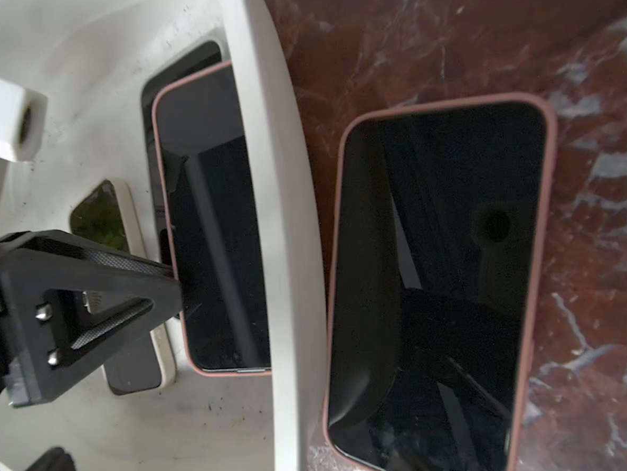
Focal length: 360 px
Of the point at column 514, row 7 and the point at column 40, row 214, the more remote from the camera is the point at column 40, row 214.
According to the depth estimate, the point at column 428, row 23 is 16.7 cm from the camera.
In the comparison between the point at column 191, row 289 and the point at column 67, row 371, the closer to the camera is the point at column 67, row 371.
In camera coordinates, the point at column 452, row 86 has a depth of 16.5 cm.
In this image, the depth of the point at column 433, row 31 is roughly 16.7 cm.
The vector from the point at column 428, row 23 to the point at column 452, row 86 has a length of 2.7 cm.
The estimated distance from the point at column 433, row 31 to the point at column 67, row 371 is 20.9 cm.
